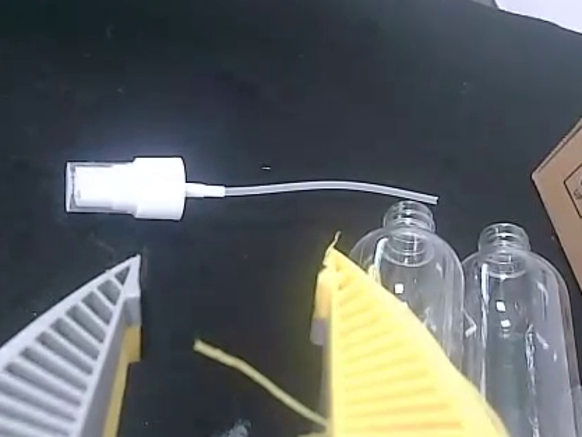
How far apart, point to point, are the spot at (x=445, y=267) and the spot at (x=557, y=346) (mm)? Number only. 39
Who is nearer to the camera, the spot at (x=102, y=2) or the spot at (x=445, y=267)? spot at (x=445, y=267)
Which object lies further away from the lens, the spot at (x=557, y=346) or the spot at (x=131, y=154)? spot at (x=131, y=154)
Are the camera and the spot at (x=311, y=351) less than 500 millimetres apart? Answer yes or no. yes
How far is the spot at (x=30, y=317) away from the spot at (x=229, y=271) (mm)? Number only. 72
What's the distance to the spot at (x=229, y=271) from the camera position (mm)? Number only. 232
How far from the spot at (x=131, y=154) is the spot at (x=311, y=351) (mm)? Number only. 103
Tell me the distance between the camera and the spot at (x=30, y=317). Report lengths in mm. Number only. 193
